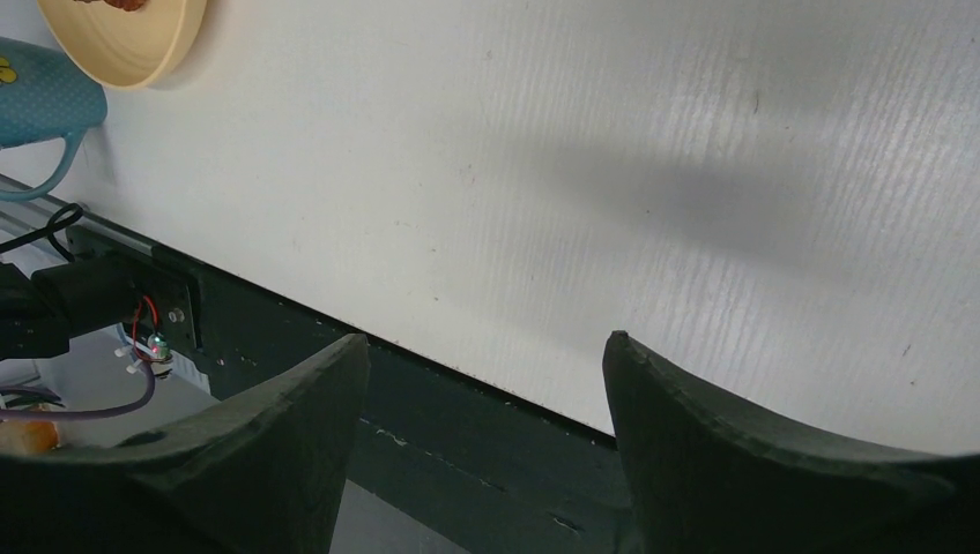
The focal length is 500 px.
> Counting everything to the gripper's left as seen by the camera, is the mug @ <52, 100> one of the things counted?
yes
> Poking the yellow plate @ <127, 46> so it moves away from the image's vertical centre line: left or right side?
right
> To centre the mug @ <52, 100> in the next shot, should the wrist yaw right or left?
left
